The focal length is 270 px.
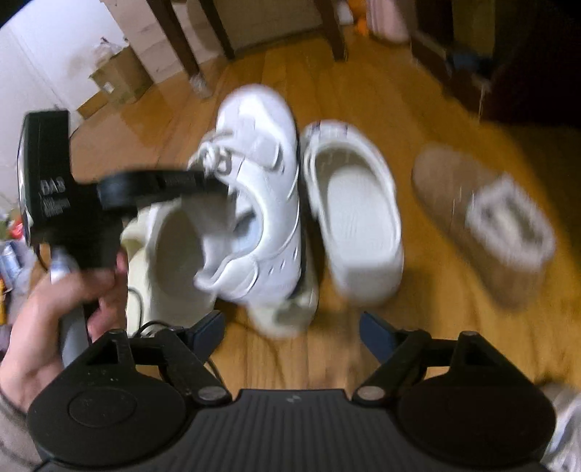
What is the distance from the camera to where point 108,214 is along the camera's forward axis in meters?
0.140

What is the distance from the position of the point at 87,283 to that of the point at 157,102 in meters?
1.038

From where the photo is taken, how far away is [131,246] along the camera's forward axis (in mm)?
405

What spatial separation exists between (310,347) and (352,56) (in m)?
0.757

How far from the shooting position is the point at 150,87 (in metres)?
1.035

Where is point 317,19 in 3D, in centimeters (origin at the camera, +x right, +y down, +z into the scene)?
(9.5, -90.4, 78.0)

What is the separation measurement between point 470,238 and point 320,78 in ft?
1.814

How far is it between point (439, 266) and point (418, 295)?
0.048m

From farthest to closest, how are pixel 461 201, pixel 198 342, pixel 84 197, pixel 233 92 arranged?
pixel 233 92, pixel 461 201, pixel 84 197, pixel 198 342

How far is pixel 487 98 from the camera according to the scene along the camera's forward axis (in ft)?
1.096

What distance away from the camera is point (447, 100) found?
1.439 feet

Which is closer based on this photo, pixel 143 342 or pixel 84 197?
pixel 143 342

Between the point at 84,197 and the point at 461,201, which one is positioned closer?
the point at 84,197

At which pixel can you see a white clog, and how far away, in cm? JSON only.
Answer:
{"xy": [356, 214], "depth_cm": 30.4}

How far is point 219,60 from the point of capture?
90.5cm

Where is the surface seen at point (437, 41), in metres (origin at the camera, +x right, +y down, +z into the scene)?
(0.338, -0.489, 0.427)

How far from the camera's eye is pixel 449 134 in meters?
0.393

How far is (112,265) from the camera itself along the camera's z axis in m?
0.157
